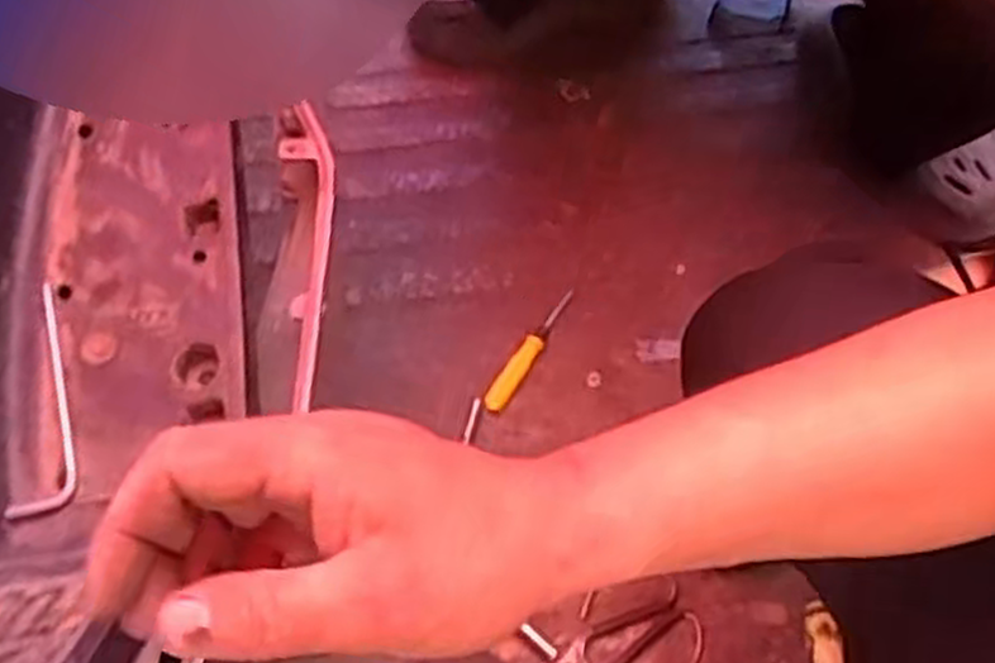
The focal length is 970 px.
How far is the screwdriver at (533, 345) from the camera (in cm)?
92.2
